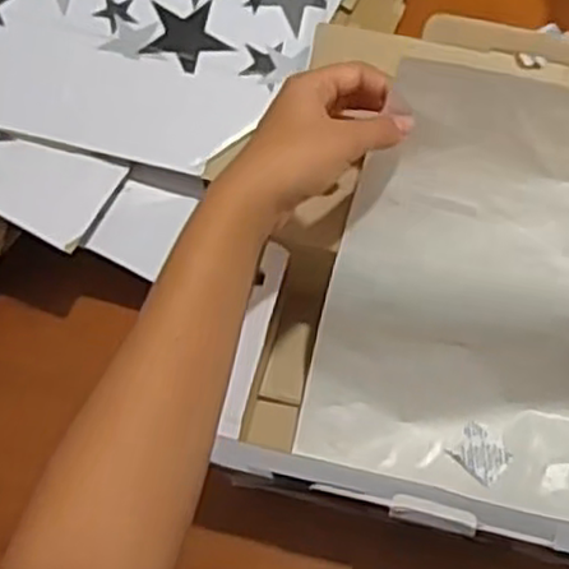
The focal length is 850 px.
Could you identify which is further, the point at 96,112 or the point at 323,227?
the point at 96,112

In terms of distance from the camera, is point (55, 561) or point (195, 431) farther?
point (195, 431)

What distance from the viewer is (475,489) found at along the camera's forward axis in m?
0.573

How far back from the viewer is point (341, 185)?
1.808 ft

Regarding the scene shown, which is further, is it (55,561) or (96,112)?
(96,112)

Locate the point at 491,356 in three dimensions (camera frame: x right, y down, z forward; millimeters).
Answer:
(140, 49, 566)

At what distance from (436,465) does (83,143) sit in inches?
13.13

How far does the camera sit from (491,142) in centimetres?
50.7

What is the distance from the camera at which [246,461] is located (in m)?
0.501

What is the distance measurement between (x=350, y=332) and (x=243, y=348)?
0.085 meters

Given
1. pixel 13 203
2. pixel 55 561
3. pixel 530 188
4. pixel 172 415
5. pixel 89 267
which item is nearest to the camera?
pixel 55 561

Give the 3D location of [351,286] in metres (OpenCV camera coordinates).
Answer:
(0.044, 0.001, 0.556)

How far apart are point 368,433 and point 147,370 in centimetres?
24.1

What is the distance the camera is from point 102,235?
2.016ft

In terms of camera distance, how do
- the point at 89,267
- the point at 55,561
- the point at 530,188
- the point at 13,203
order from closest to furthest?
1. the point at 55,561
2. the point at 530,188
3. the point at 13,203
4. the point at 89,267

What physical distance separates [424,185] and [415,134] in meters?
0.033

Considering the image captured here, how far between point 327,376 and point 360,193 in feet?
0.453

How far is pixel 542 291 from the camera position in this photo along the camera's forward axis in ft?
1.750

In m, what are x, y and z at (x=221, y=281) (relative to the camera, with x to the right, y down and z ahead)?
(-0.030, -0.001, 0.424)

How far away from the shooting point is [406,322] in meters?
0.566

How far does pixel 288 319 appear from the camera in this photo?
64.5 centimetres

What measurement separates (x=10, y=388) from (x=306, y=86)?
33.6 cm

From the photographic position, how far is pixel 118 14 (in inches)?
24.65
